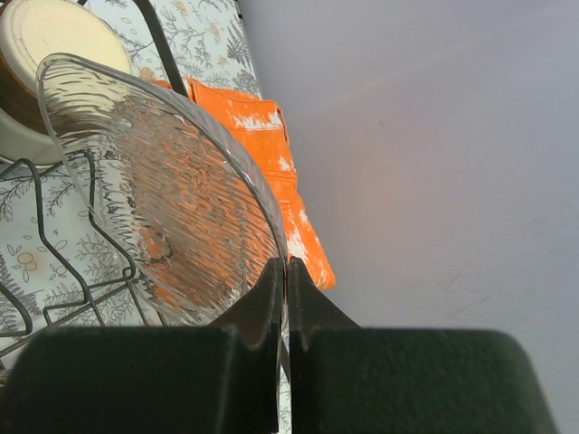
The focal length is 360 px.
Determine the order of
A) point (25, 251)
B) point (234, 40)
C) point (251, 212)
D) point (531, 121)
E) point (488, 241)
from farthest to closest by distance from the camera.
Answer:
point (234, 40) > point (488, 241) > point (531, 121) > point (25, 251) > point (251, 212)

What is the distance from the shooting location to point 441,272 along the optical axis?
1.672ft

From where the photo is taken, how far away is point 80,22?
194 millimetres

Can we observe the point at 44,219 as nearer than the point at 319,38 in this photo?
Yes

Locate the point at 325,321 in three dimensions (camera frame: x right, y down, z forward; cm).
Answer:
(0.8, 2.3, 8.3)

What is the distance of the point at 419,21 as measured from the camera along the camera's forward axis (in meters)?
0.470

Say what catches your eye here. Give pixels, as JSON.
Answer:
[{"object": "clear ribbed plate", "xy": [163, 199]}]

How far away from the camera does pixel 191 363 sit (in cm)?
3.2

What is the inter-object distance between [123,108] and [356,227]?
1.459 feet

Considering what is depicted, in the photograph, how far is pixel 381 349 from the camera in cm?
3.3

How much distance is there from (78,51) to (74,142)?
0.185 ft

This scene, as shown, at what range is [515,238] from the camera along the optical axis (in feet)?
1.504

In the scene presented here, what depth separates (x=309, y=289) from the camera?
0.349ft

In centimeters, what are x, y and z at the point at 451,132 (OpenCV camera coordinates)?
(21.7, -11.9, 47.3)

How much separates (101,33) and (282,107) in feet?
1.324

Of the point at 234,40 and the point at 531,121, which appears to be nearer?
the point at 531,121

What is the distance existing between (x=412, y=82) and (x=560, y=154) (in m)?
0.202

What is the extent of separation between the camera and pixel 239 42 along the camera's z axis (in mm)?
527
